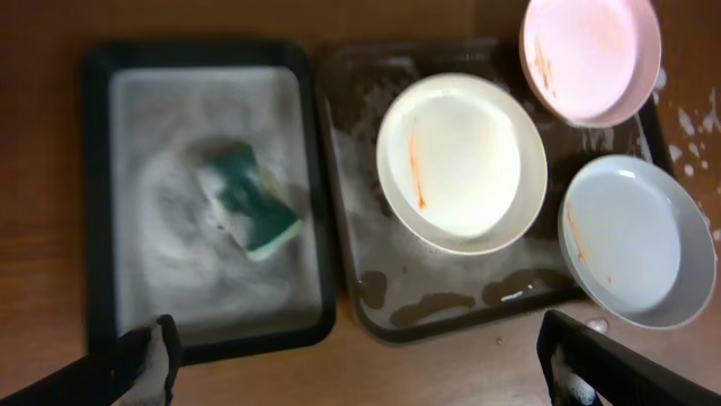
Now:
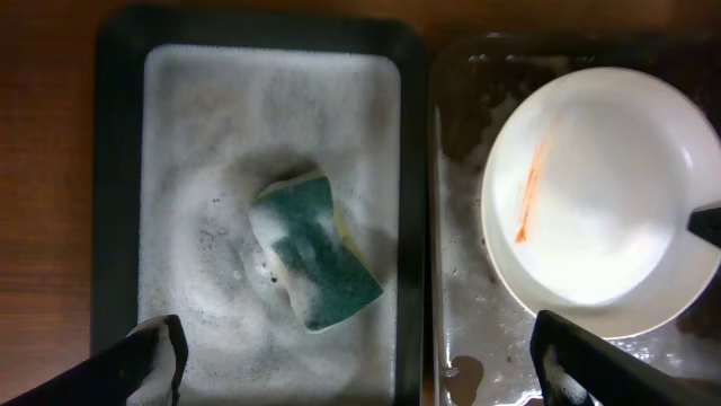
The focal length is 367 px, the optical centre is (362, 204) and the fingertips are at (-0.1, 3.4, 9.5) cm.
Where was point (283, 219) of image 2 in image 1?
[221, 173]
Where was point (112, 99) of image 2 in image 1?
[90, 106]
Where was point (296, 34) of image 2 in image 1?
[220, 55]
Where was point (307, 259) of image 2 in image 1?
[242, 200]
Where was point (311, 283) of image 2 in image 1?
[246, 217]
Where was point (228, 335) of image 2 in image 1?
[187, 273]
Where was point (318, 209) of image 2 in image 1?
[246, 165]
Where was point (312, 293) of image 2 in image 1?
[248, 225]
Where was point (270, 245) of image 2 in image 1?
[214, 194]
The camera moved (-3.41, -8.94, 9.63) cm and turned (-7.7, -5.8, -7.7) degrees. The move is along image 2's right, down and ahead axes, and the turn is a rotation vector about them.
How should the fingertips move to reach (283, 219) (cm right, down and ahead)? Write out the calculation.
In image 1: (221, 173)
Lens distortion: small
With the camera's turn undone = (221, 173) rotated by (7.7, 5.8, 7.7) degrees = (268, 108)
Shift in y = 108 - 219 = -111 px
Pixels from centre = 108 - 204 = -96 px
Depth = (focal length × move down - pixels from centre × move ahead) / shift = (367 × (-8.94) - (-96) × 9.63) / (-111) = (-3280.98 - (-924.48)) / (-111) = -2356.5 / (-111) = 21.2 cm
Right of the camera = (x - centre x) × depth / focal length = (283 - 362) × 21.2 / 367 = -4.6 cm
Down from the camera = (y - centre y) × depth / focal length = (219 - 204) × 21.2 / 367 = 0.9 cm
Offset = (right, down, depth) - fingertips = (-4.6, 0.9, 21.2) - (-0.1, 3.4, 9.5) = (-4.5, -2.5, 11.7) cm
Would closing now pinch that exact spot? no
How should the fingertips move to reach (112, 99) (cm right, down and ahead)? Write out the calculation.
In image 1: (90, 106)
Lens distortion: small
With the camera's turn undone = (90, 106) rotated by (7.7, 5.8, 7.7) degrees = (150, 26)
Shift in y = 26 - 99 = -73 px
Pixels from centre = 26 - 204 = -178 px
Depth = (focal length × move down - pixels from centre × move ahead) / shift = (367 × (-8.94) - (-178) × 9.63) / (-73) = (-3280.98 - (-1714.14)) / (-73) = -1566.84 / (-73) = 21.5 cm
Right of the camera ≈ -14.8 cm
Down from the camera ≈ -6.2 cm
Offset = (right, down, depth) - fingertips = (-14.8, -6.2, 21.5) - (-0.1, 3.4, 9.5) = (-14.7, -9.6, 12.0) cm
Would closing now pinch that exact spot? no
